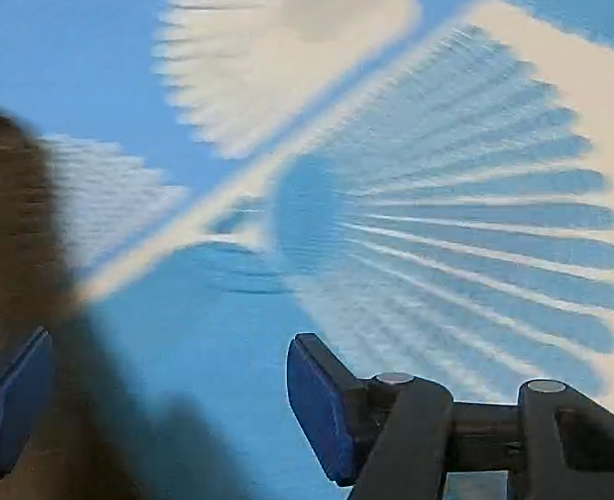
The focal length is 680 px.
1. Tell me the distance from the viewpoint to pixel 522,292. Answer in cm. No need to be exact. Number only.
23
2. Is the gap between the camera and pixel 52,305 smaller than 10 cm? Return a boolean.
false
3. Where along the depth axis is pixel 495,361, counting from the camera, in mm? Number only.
214
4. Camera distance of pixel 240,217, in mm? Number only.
265
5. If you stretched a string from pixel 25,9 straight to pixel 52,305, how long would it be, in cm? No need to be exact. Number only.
24
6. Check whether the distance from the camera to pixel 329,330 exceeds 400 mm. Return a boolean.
false
